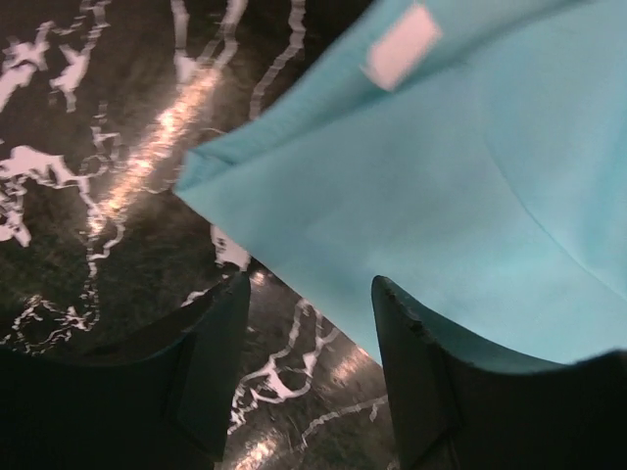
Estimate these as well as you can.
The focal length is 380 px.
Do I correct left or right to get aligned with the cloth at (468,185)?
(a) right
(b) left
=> (a)
